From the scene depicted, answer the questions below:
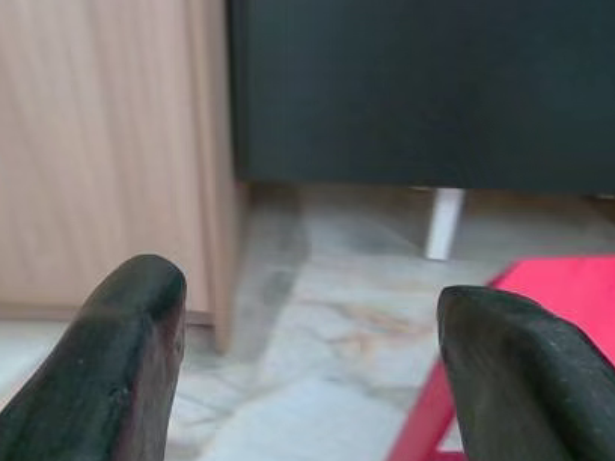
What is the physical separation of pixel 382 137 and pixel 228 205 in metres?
0.242

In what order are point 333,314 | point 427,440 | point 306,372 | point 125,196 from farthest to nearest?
point 333,314 → point 306,372 → point 125,196 → point 427,440

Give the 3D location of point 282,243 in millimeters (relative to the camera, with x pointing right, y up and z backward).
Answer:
(-50, -25, -1161)

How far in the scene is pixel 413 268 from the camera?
3.653 ft

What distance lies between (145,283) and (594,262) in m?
0.430

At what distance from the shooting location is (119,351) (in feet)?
0.224

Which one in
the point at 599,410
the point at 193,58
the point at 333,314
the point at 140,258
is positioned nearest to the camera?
the point at 599,410

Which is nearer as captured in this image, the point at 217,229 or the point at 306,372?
the point at 217,229

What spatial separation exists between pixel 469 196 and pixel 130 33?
2.843ft

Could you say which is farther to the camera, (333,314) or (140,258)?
(333,314)

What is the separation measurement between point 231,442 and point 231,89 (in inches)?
18.84

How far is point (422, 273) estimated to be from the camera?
3.629 ft

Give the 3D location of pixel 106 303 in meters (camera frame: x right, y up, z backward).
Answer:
(-0.027, -0.010, -0.079)

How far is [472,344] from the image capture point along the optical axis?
3.64 inches

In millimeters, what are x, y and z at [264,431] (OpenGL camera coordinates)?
(-59, -273, -817)

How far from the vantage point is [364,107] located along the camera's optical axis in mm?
870

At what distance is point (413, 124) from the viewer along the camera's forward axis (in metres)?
0.886

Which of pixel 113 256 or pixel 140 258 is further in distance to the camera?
pixel 113 256

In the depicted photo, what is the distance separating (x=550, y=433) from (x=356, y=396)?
32.92 inches

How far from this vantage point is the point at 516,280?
1.424 feet

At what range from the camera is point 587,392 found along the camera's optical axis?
68 mm

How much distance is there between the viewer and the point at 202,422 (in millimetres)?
822
